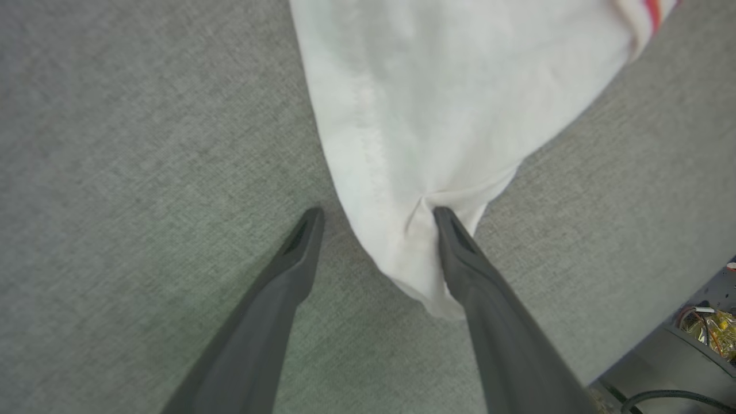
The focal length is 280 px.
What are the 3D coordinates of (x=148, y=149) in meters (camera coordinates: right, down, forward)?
(-0.061, -0.013, 0.075)

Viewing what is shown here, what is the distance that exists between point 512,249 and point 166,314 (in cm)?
11.8

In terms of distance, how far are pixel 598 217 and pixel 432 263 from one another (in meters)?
0.067

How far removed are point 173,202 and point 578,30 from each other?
0.127m

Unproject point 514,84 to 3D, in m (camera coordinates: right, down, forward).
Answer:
(0.044, -0.034, 0.084)

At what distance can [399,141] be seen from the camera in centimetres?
8.6

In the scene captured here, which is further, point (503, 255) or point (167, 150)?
point (503, 255)

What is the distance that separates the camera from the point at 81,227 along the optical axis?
3.04 inches

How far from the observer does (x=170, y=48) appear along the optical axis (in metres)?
0.071

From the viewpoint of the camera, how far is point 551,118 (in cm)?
8.8

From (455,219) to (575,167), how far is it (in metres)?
0.048

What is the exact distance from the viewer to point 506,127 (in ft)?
0.288

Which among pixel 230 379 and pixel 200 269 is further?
pixel 200 269

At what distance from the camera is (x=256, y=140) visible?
7.9cm

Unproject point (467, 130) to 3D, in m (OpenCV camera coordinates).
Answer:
(0.031, -0.021, 0.087)

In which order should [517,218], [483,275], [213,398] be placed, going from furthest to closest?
1. [517,218]
2. [483,275]
3. [213,398]

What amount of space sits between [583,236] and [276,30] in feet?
0.411

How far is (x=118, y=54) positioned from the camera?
0.229 ft

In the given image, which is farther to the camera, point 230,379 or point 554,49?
point 554,49

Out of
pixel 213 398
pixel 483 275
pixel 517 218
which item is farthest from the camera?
pixel 517 218

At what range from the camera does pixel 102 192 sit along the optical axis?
0.076m

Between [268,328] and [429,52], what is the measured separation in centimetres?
8.3

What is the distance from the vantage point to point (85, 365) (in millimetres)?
86
